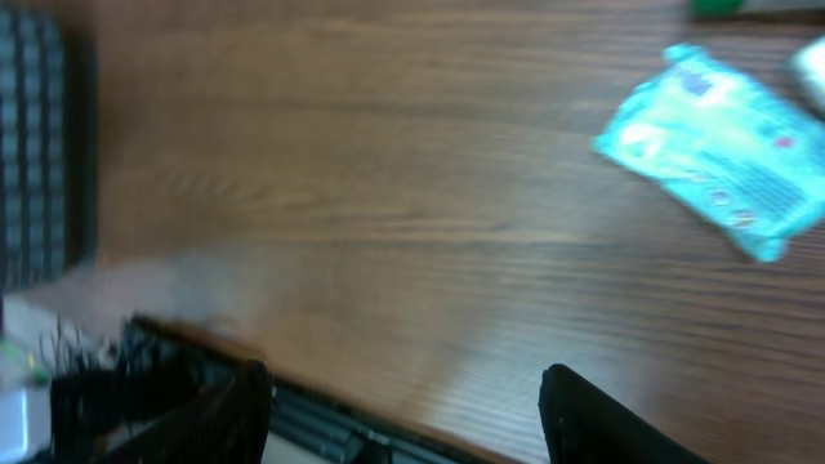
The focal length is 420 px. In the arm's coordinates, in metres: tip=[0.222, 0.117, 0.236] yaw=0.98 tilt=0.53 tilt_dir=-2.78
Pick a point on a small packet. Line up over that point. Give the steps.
Small packet: pixel (703, 130)
Spot straight below the gripper: (550, 240)
Error right in the image ≈ 0.086 m
Error up in the image ≈ 0.075 m
Image right, in the arm's axes = (cos(yaw), sin(yaw)) = (cos(0.98), sin(0.98)) = (0.557, 0.830)
Image up, in the arm's axes = (-sin(yaw), cos(yaw)) = (-0.830, 0.557)
Move = error right · image right + error up · image up = 0.086 · (0.557, 0.830) + 0.075 · (-0.830, 0.557) = (-0.014, 0.113) m
New position = tip + move = (0.222, 0.117) + (-0.014, 0.113) = (0.208, 0.230) m
Length of the move = √((-0.014)² + 0.113²) = 0.114 m
Lined up to begin with (within 0.02 m)? 0.114 ≥ 0.02, so no
